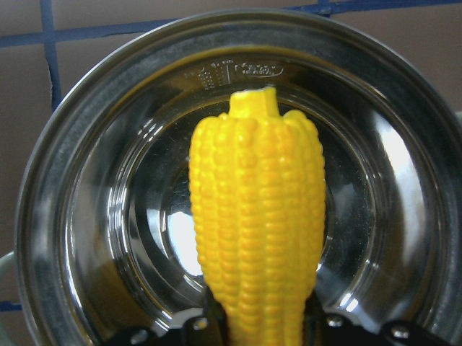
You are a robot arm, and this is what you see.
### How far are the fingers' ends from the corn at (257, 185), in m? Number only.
0.065

